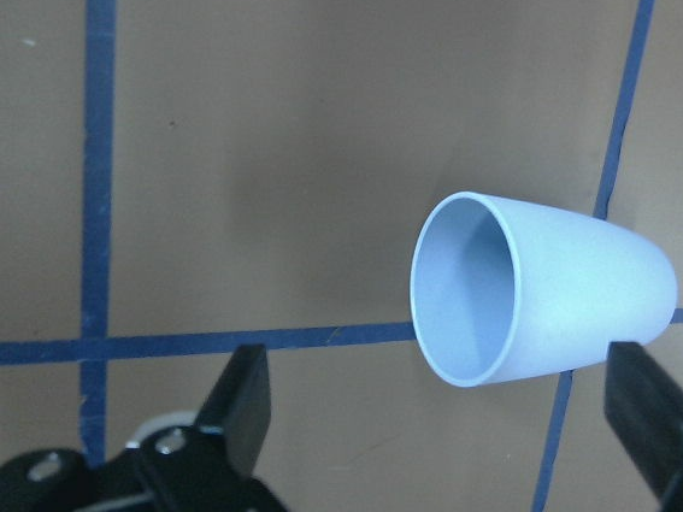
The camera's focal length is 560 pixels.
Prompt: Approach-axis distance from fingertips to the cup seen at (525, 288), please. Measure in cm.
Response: 4.5

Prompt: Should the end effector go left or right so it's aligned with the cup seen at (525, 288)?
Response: right

